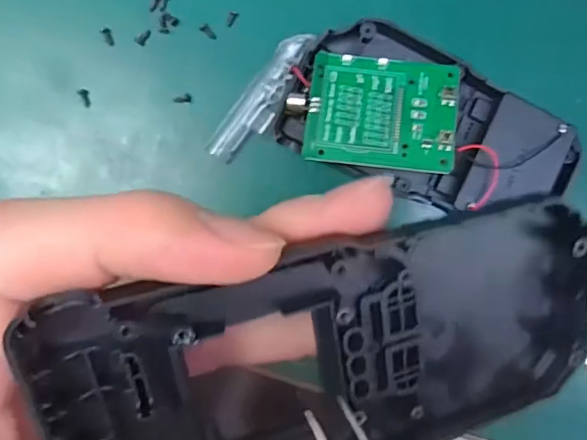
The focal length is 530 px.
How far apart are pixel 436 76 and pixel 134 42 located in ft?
0.384

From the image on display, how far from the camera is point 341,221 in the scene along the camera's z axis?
10.9 centimetres

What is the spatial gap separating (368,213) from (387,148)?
93mm

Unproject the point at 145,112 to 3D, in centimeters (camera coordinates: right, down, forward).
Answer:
(-5.6, -4.2, 21.4)

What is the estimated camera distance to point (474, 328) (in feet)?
0.423

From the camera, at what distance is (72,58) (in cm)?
21.3

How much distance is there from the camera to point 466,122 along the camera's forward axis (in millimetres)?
213

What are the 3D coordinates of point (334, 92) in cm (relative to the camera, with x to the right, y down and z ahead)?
(1.6, -4.9, 20.3)

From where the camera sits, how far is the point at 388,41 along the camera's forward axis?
212mm

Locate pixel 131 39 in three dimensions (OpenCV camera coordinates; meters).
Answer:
(-0.061, -0.070, 0.214)

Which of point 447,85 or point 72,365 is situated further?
point 447,85

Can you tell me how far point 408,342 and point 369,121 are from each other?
102mm

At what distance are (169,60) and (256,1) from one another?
0.135ft

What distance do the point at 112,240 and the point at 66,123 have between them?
0.140 meters

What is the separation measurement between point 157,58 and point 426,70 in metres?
0.104

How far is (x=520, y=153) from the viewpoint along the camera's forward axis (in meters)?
0.202

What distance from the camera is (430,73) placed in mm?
200

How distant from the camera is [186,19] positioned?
213 mm

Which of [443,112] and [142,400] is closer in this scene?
[142,400]

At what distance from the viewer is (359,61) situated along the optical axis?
204 millimetres

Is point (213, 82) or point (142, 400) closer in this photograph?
point (142, 400)
